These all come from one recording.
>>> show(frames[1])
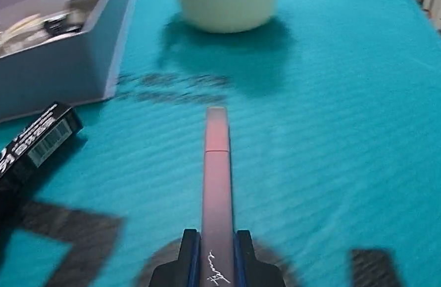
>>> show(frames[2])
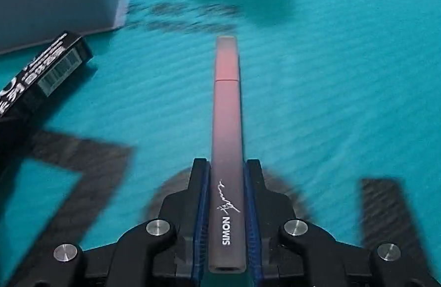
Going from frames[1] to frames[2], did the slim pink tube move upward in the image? yes
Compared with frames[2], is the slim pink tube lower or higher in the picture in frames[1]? lower
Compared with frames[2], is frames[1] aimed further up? yes
